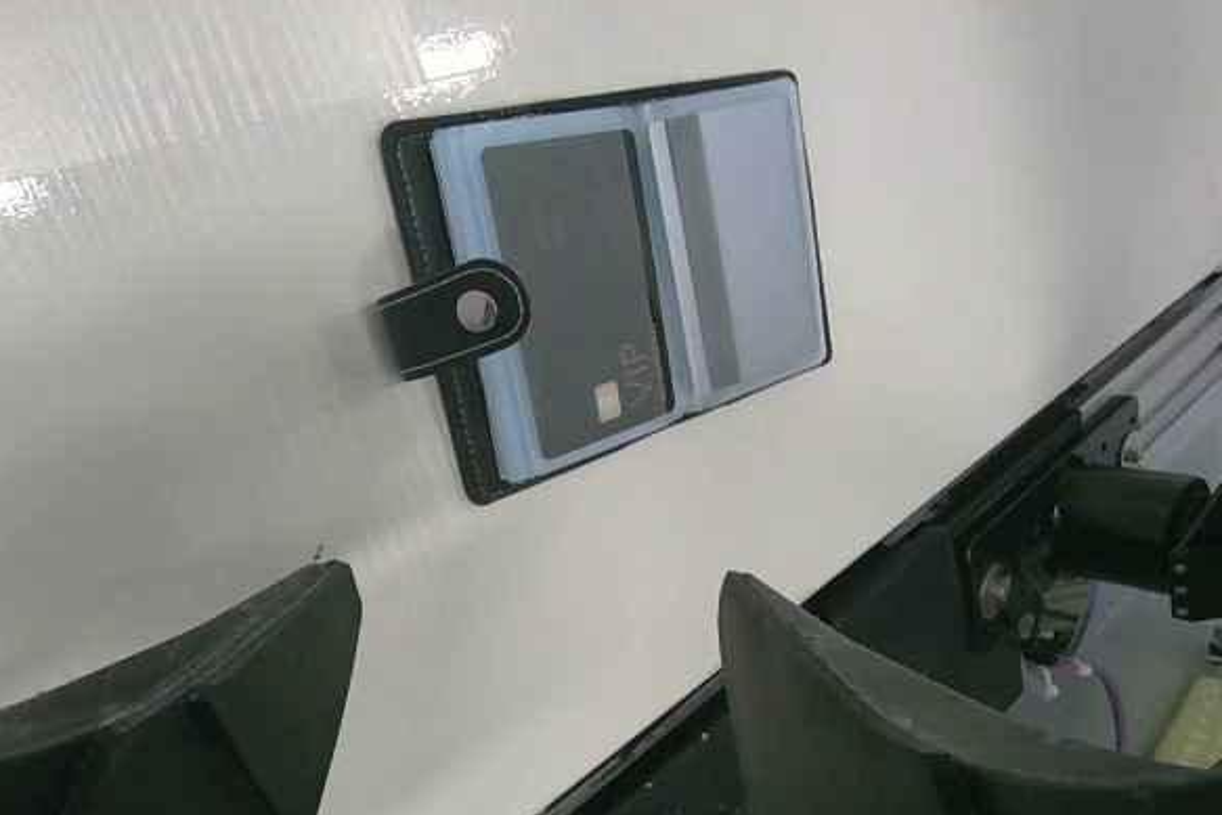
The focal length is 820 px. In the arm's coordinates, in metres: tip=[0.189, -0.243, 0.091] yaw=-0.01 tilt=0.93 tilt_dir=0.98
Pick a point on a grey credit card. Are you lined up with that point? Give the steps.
Grey credit card: at (566, 202)
Going straight down, the gripper lands at: (362, 514)
Error right in the image ≈ 0.058 m
Error up in the image ≈ 0.084 m
Image right, in the arm's axes = (cos(yaw), sin(yaw)) = (cos(-0.01), sin(-0.01)) = (1.000, -0.010)
Image up, in the arm's axes = (-sin(yaw), cos(yaw)) = (0.010, 1.000)
Move = error right × image right + error up × image up = 0.058 × (1.000, -0.010) + 0.084 × (0.010, 1.000) = (0.059, 0.083) m
New position = tip + move = (0.189, -0.243) + (0.059, 0.083) = (0.248, -0.160) m
Distance to move = √(0.059² + 0.083²) = 0.102 m
Lined up (within 0.02 m)? 0.102 ≥ 0.02, so no
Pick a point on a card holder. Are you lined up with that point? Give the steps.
Card holder: at (646, 212)
Going straight down, the gripper lands at: (362, 514)
Error right in the image ≈ 0.087 m
Error up in the image ≈ 0.084 m
Image right, in the arm's axes = (cos(yaw), sin(yaw)) = (cos(-0.01), sin(-0.01)) = (1.000, -0.010)
Image up, in the arm's axes = (-sin(yaw), cos(yaw)) = (0.010, 1.000)
Move = error right × image right + error up × image up = 0.087 × (1.000, -0.010) + 0.084 × (0.010, 1.000) = (0.088, 0.083) m
New position = tip + move = (0.189, -0.243) + (0.088, 0.083) = (0.277, -0.160) m
Distance to move = √(0.088² + 0.083²) = 0.121 m
Lined up (within 0.02 m)? 0.121 ≥ 0.02, so no
